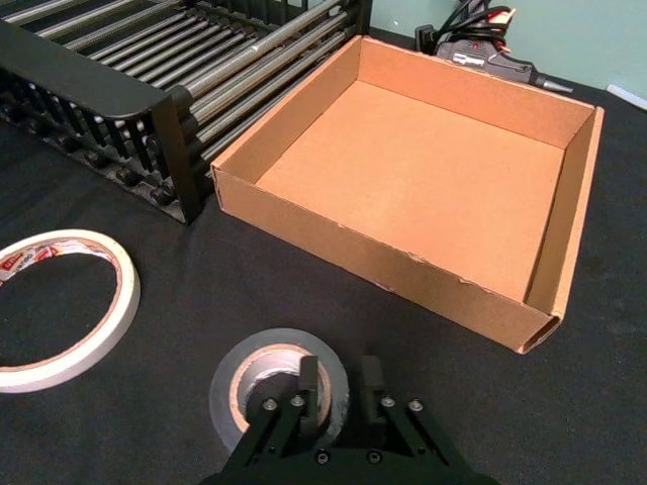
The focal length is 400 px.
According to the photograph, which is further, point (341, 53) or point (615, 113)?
point (615, 113)

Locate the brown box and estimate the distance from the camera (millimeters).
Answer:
(374, 267), 222 millimeters

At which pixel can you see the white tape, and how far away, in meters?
(122,314), 0.204 meters

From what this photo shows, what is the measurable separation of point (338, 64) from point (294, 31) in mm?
60

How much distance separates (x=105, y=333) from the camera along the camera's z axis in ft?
0.646

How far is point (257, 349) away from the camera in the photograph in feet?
0.612

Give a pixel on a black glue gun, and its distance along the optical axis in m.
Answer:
(485, 52), 0.351 m

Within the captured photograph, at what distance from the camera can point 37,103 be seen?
288 millimetres

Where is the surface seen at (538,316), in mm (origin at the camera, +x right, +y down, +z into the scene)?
(99, 32, 185)

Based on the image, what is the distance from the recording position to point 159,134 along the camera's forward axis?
198mm

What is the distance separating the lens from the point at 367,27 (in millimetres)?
345

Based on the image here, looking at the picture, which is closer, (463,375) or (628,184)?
(463,375)

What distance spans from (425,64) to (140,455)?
33.2 centimetres

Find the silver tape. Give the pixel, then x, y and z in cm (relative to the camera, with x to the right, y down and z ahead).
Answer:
(224, 388), at (-4.6, 6.3, 17.9)

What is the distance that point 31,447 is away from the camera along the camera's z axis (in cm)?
17.4

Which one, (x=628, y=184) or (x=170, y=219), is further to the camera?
(x=628, y=184)

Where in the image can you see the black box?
[92,85]

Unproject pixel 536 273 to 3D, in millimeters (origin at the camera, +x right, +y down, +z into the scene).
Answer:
(127, 15, 238)

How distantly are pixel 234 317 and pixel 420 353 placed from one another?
0.101 m

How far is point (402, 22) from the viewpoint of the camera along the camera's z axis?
1.400 feet

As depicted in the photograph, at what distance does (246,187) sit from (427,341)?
133 mm

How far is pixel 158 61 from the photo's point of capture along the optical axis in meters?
0.359
